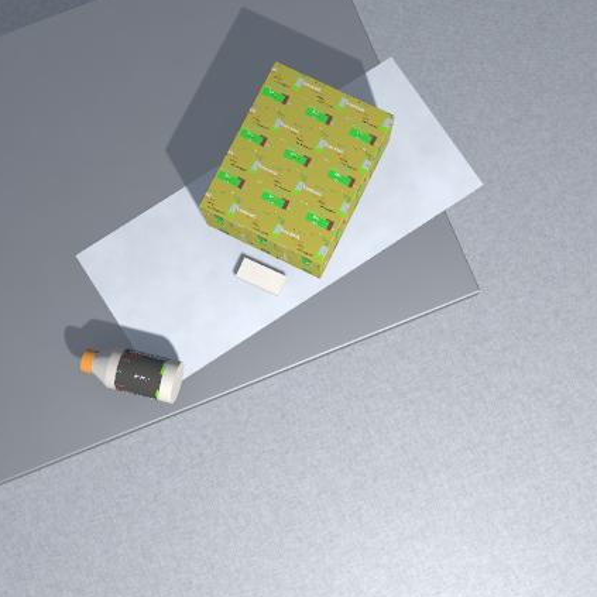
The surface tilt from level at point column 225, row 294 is 0°.
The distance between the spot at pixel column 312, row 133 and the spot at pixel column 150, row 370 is 36.2 centimeters.
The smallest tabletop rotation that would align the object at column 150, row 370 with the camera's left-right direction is 14°.
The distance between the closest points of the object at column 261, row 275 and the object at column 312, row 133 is 1.8 centimeters.
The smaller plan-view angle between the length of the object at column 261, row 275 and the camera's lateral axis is 25°.
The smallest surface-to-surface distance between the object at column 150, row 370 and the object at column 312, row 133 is 18.1 centimeters.
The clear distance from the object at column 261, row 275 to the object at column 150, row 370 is 13.5 centimeters.
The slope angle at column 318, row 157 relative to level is 0°.
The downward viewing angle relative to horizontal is 78°.
